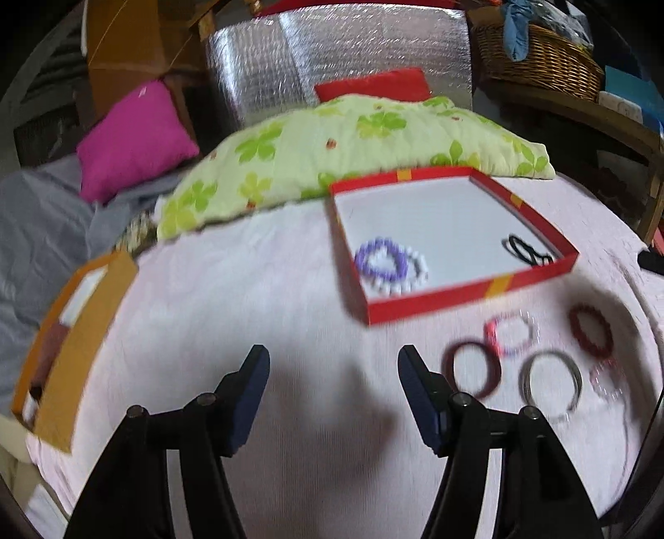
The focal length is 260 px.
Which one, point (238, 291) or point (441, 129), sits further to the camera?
point (441, 129)

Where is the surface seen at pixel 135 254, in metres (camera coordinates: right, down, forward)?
(-0.410, -0.064, 0.413)

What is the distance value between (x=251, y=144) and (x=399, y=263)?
36.9 cm

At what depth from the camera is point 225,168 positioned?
41.2 cm

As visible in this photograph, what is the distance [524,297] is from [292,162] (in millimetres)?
389

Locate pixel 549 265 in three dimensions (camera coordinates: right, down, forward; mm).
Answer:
(221, -19, 188)

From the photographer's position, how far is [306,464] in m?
0.140

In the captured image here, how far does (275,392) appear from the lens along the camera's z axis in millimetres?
183

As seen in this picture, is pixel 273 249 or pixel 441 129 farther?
pixel 441 129

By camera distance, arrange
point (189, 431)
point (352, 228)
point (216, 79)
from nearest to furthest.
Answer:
point (189, 431)
point (352, 228)
point (216, 79)

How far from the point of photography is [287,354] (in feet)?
0.681

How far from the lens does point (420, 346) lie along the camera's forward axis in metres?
0.193

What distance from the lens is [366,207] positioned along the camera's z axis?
1.175ft

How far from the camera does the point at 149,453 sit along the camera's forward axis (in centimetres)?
4.9

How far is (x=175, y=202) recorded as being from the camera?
41.9 cm

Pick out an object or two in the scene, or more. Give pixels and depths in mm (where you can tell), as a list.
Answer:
- purple bracelet (381, 262)
- red box (464, 295): 200 mm
- black hair tie (526, 251)

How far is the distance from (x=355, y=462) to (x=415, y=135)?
47.0cm

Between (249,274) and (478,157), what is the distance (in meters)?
0.457
